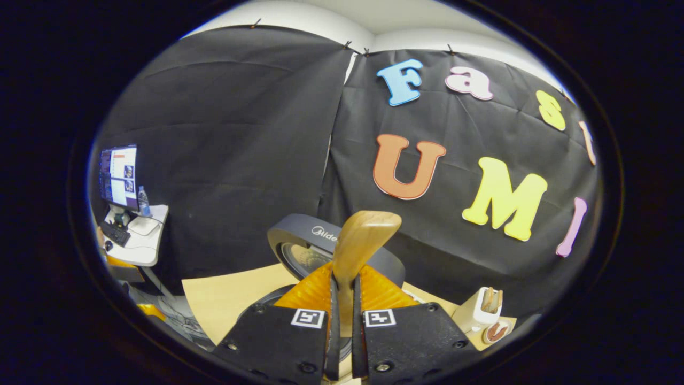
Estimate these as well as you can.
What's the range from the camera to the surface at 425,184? about 27.5 in
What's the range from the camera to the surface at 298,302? about 3.1 in
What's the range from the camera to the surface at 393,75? about 28.1 in
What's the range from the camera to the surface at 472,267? about 21.1 in
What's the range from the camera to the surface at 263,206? about 36.1 in
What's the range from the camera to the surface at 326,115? about 36.3 in
